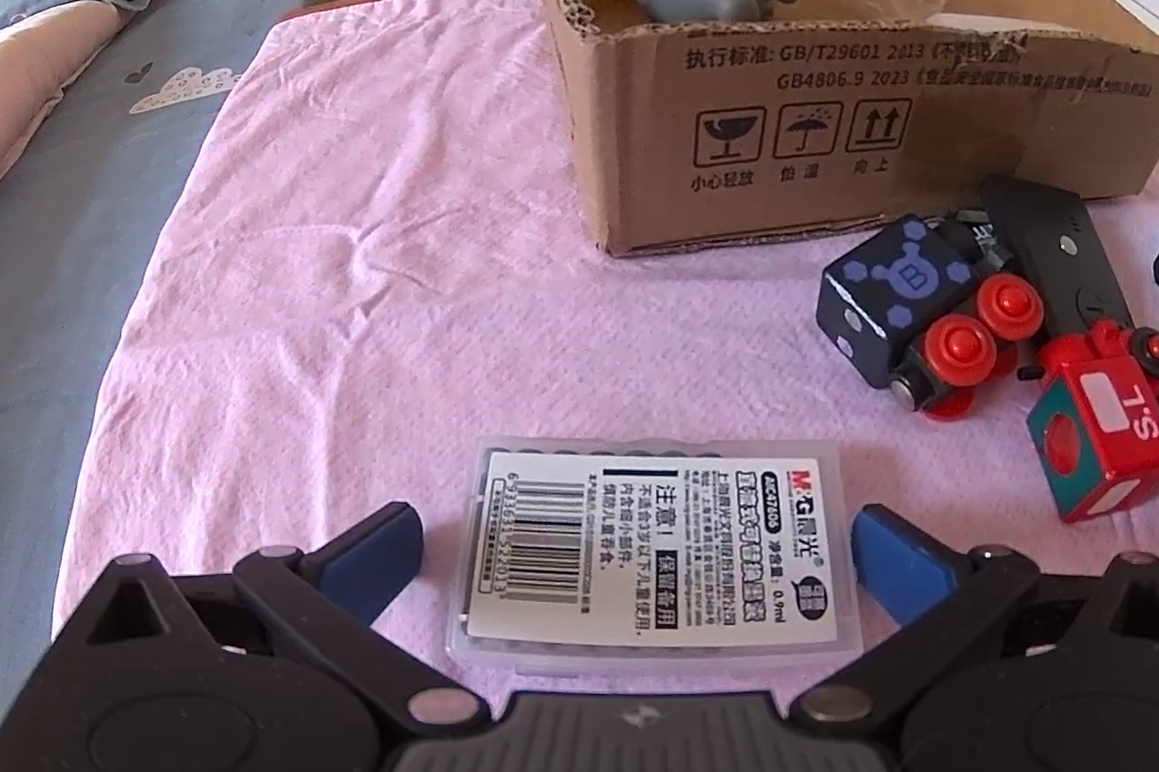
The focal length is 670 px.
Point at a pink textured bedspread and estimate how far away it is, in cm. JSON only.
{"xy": [376, 281], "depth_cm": 19.7}
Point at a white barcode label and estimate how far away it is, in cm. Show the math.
Location: (600, 552)
Endpoints: (475, 547), (830, 555)
Apparent span = √((830 - 475)² + (555 - 547)²) = 355 px
Physical span ≈ 8.1 cm
Distance = focal length × physical span / apparent span = 670 × 8.1 / 355 = 15.3 cm
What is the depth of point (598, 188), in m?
0.181
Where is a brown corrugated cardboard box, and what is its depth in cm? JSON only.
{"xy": [859, 123], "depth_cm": 17.9}
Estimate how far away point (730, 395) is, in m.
0.175
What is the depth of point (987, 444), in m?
0.165
